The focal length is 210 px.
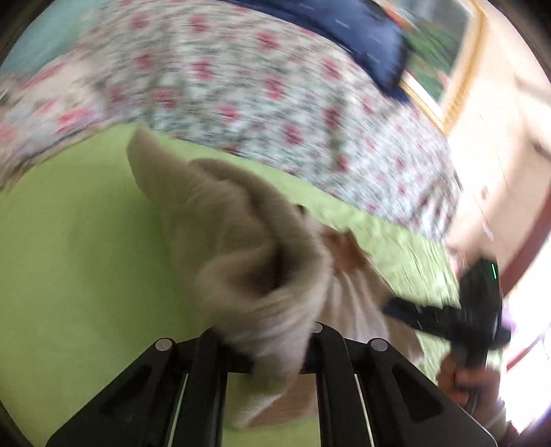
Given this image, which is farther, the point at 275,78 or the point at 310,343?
the point at 275,78

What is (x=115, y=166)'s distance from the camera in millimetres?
271

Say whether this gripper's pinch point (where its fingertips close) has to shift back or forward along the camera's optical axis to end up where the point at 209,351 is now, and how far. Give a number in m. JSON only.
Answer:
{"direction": "back", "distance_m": 0.065}

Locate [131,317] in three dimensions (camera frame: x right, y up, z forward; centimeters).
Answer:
(-13.1, -8.0, 15.4)

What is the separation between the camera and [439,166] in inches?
24.12

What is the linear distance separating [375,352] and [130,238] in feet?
0.848

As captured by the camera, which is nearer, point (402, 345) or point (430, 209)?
point (402, 345)

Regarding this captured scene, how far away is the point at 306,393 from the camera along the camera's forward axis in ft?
0.566

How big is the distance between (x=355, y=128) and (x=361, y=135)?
0.100 feet

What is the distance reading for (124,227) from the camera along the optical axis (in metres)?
0.218

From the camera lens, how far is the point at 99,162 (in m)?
0.256

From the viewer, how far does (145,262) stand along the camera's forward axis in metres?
0.204

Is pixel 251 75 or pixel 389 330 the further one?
pixel 251 75

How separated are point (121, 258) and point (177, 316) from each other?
91 mm

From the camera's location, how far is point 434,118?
0.624 meters

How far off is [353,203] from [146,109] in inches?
23.22

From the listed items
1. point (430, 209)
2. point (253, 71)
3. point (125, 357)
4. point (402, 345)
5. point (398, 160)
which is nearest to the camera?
point (125, 357)

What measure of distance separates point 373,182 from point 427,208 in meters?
0.354

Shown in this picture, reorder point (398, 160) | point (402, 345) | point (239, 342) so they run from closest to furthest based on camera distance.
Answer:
1. point (239, 342)
2. point (402, 345)
3. point (398, 160)

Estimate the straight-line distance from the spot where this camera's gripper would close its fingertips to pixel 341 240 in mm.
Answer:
308

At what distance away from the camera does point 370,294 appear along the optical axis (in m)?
0.339

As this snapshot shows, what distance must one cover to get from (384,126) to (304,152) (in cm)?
25.1

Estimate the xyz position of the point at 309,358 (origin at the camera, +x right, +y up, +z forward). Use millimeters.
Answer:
(15, -49, 71)

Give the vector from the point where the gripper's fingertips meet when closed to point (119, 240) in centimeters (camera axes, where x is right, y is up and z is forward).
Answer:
(-17.9, 2.4, 7.3)

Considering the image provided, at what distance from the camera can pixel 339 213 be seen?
0.515m

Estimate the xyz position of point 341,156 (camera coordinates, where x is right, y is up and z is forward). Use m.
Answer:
(0.170, 0.183, 0.482)

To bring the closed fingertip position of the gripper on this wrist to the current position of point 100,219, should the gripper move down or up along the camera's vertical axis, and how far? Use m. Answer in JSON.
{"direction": "up", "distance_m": 0.050}
